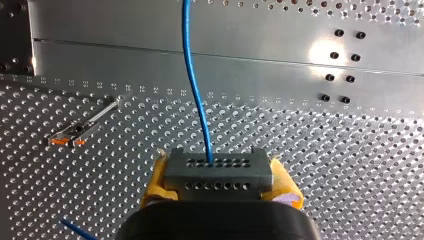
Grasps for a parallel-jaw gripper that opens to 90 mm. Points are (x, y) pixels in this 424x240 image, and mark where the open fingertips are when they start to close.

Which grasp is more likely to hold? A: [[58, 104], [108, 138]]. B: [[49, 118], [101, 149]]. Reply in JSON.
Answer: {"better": "B", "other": "slips"}

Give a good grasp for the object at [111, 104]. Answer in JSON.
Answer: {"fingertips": [[38, 131], [115, 133]]}

